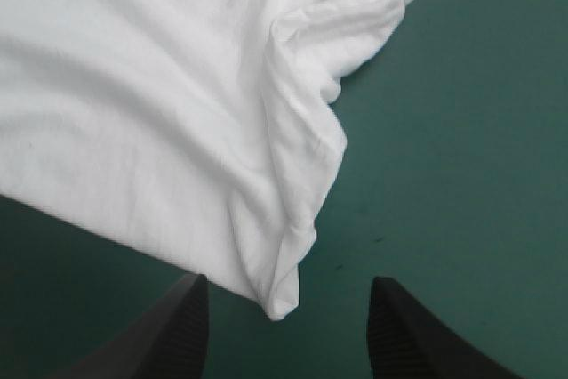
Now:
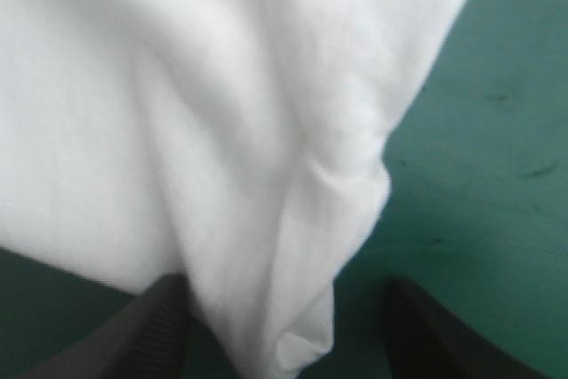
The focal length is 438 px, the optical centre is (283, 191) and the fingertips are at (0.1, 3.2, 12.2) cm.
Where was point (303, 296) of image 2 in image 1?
[285, 269]
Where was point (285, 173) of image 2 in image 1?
[282, 231]
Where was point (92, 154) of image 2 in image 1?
[206, 224]
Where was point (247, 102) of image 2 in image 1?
[269, 207]
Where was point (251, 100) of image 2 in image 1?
[270, 206]
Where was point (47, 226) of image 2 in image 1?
[186, 251]
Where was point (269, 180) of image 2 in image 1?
[275, 234]
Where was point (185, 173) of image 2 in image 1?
[245, 232]
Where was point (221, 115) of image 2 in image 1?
[260, 211]
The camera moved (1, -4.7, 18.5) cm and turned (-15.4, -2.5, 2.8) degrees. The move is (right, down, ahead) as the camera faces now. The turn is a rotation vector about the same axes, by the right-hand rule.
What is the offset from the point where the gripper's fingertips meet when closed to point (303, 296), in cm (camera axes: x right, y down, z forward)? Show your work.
Match in image 1: (285, 269)
Lens distortion: small
With the camera's turn undone = (285, 269) rotated by (15.4, 2.5, -2.8) degrees = (305, 150)
Parallax in y = 150 − 296 = -146 px
Pixels from centre = 150 − 191 = -41 px
Depth = (focal length × move down − pixels from centre × move ahead) / parallax = (438 × (-4.7) − (-41) × 18.5) / (-146) = (-2058.6 − (-758.5)) / (-146) = -1300.1 / (-146) = 8.9 cm
Right of the camera = (x − centre x) × depth / focal length = (303 − 283) × 8.9 / 438 = 0.4 cm
Down from the camera = (y − centre y) × depth / focal length = (296 − 191) × 8.9 / 438 = 2.1 cm
From the fingertips = (right, down, depth) − fingertips = (0.4, 2.1, 8.9) − (0.1, 3.2, 12.2) = (0.3, -1.1, -3.3) cm
Between the fingers? no
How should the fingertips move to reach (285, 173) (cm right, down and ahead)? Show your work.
Match in image 1: (282, 231)
Lens distortion: small
With the camera's turn undone = (282, 231) rotated by (15.4, 2.5, -2.8) degrees = (300, 112)
Parallax in y = 112 − 173 = -61 px
Pixels from centre = 112 − 191 = -79 px
Depth = (focal length × move down − pixels from centre × move ahead) / parallax = (438 × (-4.7) − (-79) × 18.5) / (-61) = (-2058.6 − (-1461.5)) / (-61) = -597.1 / (-61) = 9.8 cm
Right of the camera = (x − centre x) × depth / focal length = (285 − 283) × 9.8 / 438 = 0.0 cm
Down from the camera = (y − centre y) × depth / focal length = (173 − 191) × 9.8 / 438 = -0.4 cm
From the fingertips = (right, down, depth) − fingertips = (0.0, -0.4, 9.8) − (0.1, 3.2, 12.2) = (-0.1, -3.6, -2.4) cm
Between the fingers? no
